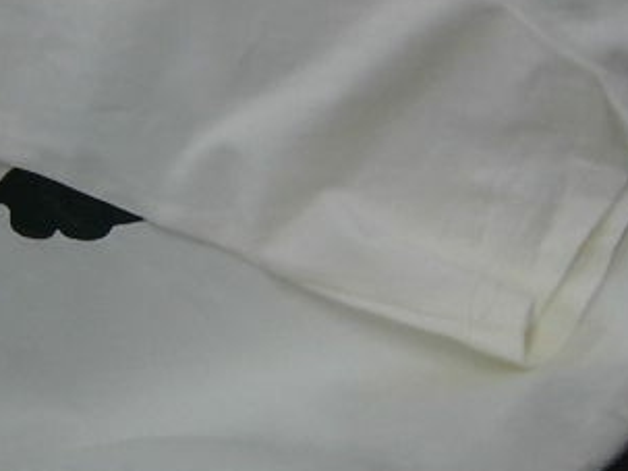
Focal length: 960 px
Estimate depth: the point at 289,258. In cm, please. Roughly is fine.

Estimated at 34 cm.

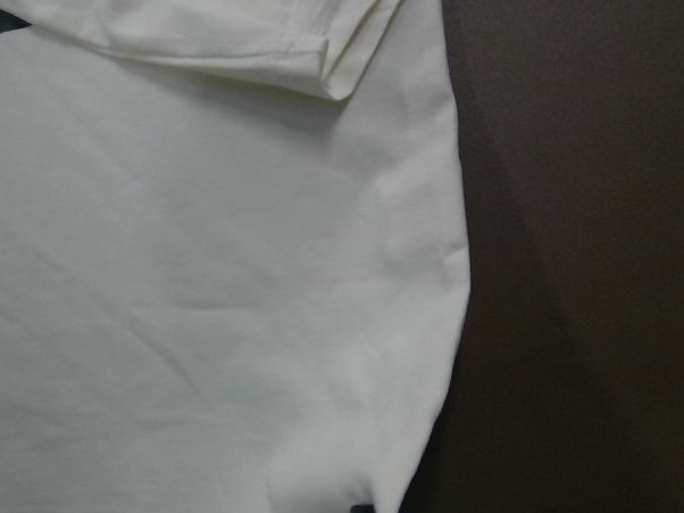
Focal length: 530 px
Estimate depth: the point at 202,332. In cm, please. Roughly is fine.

Estimated at 23 cm.

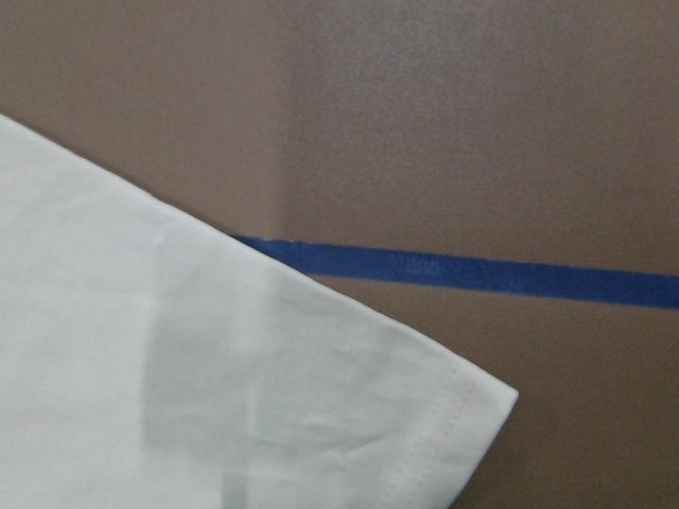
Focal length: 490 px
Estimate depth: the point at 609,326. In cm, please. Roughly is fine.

Estimated at 15 cm.

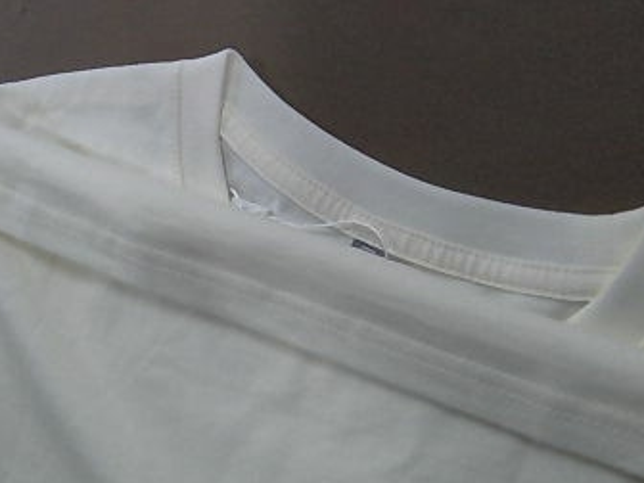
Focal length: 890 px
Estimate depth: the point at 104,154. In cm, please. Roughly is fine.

Estimated at 37 cm.

